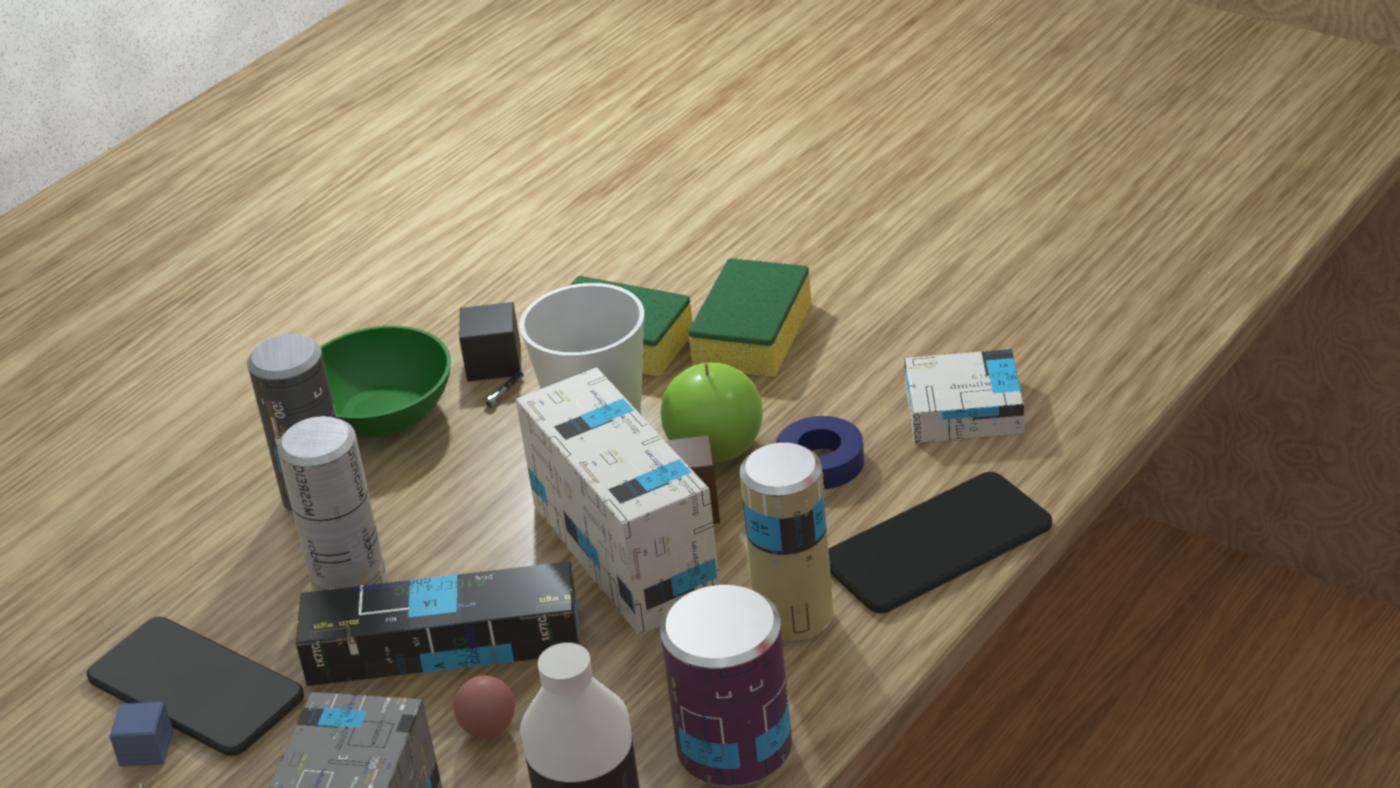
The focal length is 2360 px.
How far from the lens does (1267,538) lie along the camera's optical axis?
2550mm

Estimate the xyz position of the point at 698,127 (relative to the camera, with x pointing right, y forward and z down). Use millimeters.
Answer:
(-1, 2140, -242)

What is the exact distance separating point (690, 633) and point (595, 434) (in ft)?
0.756

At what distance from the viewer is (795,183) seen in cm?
204.7

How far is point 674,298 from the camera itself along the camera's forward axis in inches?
73.15

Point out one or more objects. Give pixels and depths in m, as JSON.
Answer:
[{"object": "can", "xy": [727, 685], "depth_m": 1.421}]

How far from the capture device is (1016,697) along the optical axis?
2435 mm

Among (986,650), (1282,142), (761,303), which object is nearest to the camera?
(761,303)

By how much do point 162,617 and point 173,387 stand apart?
0.292 metres

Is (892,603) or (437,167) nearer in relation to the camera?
(892,603)

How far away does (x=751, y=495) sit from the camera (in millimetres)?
1511

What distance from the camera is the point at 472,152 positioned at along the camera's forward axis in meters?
2.142

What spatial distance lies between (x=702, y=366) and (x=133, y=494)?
17.43 inches

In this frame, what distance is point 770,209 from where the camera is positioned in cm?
201.7

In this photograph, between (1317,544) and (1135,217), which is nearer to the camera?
(1135,217)

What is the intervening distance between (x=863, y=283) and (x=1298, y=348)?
66.9 centimetres

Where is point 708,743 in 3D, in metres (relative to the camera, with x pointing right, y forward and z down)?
(0.005, 1.453, 0.215)

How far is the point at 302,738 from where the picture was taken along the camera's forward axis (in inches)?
56.55
